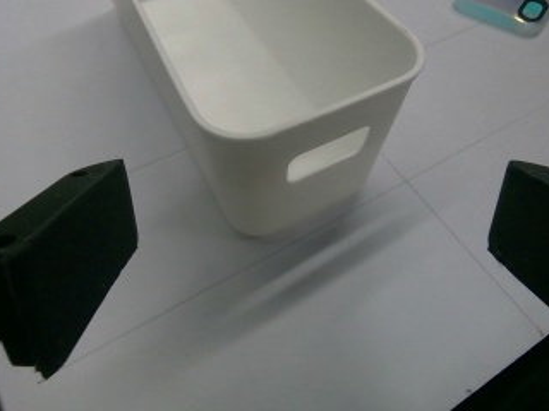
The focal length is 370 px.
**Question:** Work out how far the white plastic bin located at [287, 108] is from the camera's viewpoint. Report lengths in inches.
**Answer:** 10.2 in

